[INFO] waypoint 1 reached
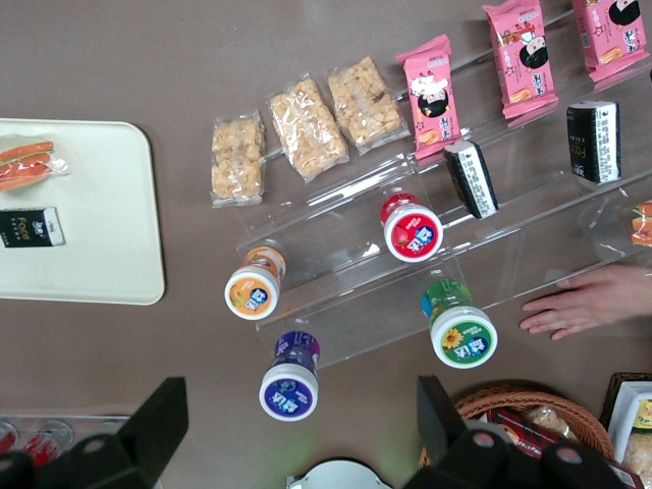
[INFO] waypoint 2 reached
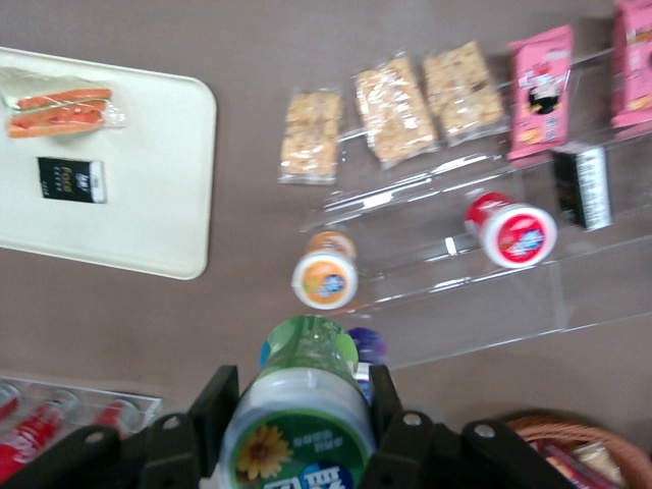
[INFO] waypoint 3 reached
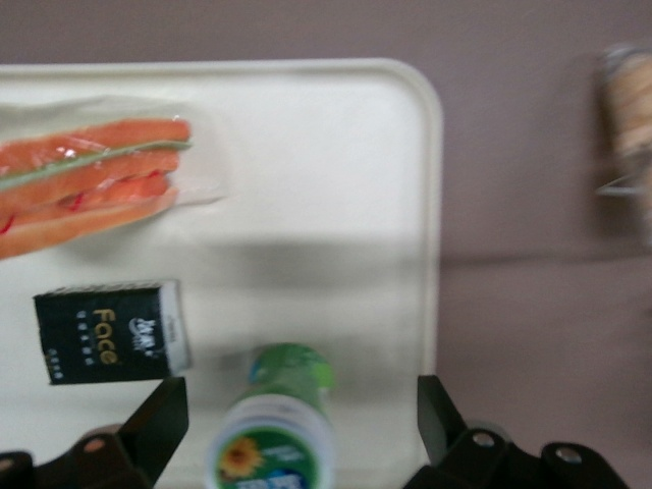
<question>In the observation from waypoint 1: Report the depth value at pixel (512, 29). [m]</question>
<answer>about 0.406 m</answer>
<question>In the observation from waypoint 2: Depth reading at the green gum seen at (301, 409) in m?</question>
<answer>about 0.124 m</answer>
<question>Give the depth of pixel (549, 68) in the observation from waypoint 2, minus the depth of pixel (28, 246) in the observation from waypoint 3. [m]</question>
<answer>0.233 m</answer>
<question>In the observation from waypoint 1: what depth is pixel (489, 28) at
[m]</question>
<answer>about 0.464 m</answer>
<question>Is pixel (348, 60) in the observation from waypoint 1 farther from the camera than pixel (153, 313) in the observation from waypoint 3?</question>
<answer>yep</answer>
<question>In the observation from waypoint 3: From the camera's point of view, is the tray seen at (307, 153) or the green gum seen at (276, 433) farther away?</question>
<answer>the tray</answer>
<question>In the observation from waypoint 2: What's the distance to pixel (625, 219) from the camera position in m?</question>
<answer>about 0.485 m</answer>
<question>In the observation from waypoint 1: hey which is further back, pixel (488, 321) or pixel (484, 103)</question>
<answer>pixel (484, 103)</answer>
